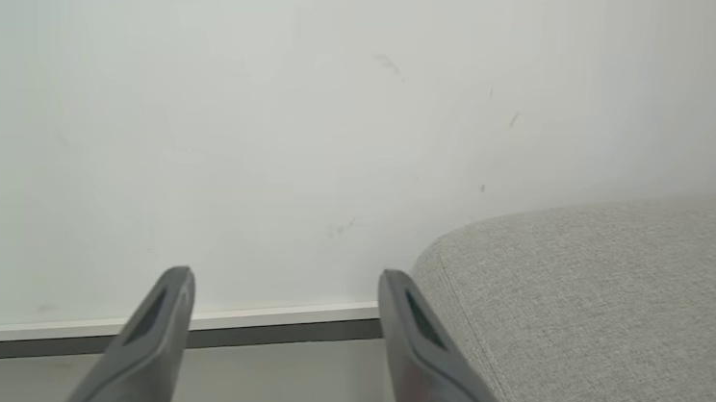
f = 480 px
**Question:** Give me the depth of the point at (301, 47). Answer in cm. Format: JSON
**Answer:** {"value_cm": 57.9}

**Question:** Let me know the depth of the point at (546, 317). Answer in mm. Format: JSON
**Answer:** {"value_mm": 300}

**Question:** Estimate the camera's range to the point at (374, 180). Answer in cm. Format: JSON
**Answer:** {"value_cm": 66.1}

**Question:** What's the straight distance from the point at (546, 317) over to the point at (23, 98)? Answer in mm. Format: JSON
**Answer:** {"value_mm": 637}

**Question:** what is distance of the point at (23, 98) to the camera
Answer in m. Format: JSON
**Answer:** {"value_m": 0.563}

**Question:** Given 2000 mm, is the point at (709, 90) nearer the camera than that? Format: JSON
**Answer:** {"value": true}

